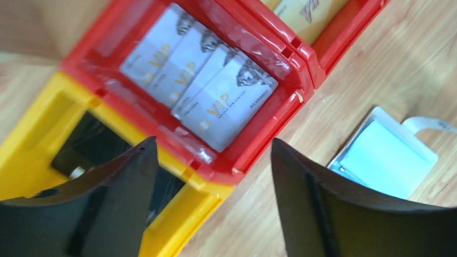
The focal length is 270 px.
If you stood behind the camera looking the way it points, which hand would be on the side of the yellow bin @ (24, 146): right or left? Left
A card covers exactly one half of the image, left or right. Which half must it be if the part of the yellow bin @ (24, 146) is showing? Right
